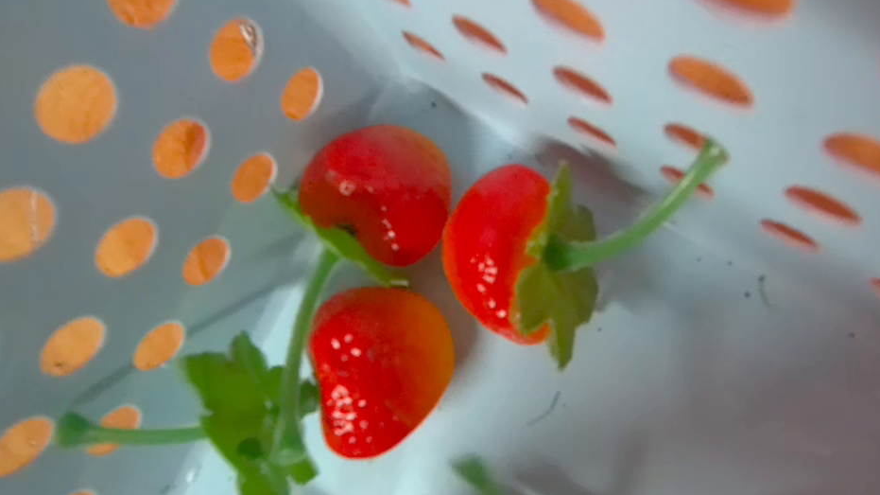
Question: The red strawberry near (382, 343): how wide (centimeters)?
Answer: Looks like 2.2 cm.

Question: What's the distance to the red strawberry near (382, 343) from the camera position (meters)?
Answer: The depth is 0.101 m.

